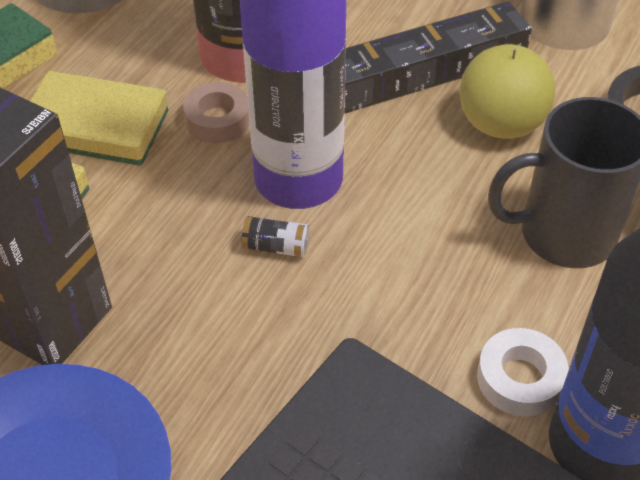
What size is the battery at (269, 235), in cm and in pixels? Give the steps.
Physical size ≈ 5.3 cm
Opposite edges: (242, 231), (308, 241)
Size in pixels = √((308 - 242)² + (241 - 231)²) = 67 px
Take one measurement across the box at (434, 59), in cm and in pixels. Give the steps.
Physical size ≈ 5.5 cm
Opposite edges: (424, 25), (442, 83)
Size in pixels = √((442 - 424)² + (83 - 25)²) = 61 px
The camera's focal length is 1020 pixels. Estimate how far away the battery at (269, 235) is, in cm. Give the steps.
Depth = focal length × physical size / size in pixels = 1020 × 5.3 / 67 = 80.7 cm
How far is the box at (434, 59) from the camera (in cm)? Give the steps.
Depth = focal length × physical size / size in pixels = 1020 × 5.5 / 61 = 92.0 cm
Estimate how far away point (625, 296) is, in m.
0.550
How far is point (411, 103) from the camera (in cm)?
92.3
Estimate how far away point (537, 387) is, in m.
0.715
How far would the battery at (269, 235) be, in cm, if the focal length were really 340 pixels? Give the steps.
Depth = focal length × physical size / size in pixels = 340 × 5.3 / 67 = 26.9 cm
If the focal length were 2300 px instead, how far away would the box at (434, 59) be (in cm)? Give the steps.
Depth = focal length × physical size / size in pixels = 2300 × 5.5 / 61 = 207.4 cm
